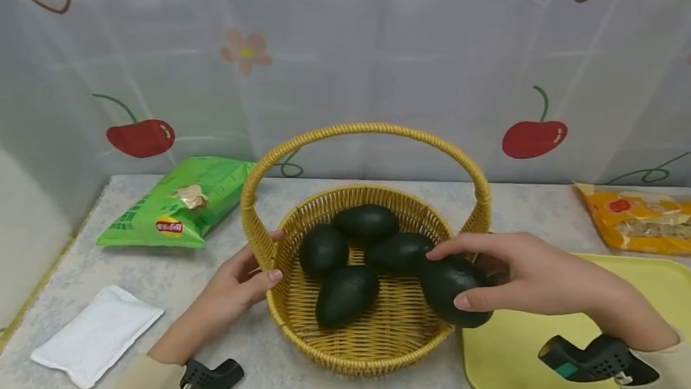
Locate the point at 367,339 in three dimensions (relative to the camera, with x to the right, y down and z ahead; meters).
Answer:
(0.026, 0.191, 0.484)

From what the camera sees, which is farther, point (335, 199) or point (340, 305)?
point (335, 199)

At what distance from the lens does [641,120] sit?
616 mm

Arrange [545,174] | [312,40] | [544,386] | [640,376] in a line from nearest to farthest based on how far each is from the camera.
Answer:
[640,376] → [544,386] → [312,40] → [545,174]

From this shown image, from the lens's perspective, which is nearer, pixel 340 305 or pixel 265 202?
pixel 340 305

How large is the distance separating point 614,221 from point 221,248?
1.822 feet

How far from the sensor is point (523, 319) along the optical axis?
0.478 metres

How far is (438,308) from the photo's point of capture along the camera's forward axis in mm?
403

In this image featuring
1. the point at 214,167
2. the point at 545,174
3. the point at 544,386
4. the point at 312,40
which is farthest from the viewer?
the point at 545,174

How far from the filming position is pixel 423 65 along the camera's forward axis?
21.58 inches

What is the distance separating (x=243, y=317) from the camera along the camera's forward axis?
51.0 centimetres

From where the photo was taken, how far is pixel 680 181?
2.282 ft

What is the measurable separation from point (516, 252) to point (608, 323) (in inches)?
3.38

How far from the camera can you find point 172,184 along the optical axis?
59.7cm

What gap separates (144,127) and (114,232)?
0.638 ft

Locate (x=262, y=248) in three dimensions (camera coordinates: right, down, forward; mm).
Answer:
(-92, 66, 457)

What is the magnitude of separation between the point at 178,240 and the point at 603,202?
0.603 m

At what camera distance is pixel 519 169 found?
684 millimetres

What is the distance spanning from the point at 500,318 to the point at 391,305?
0.128 meters

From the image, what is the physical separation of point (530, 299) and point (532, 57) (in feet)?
1.199

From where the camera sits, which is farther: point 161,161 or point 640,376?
point 161,161

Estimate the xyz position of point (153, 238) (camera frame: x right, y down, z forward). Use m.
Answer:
(-0.257, 0.065, 0.551)

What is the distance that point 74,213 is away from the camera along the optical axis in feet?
2.016
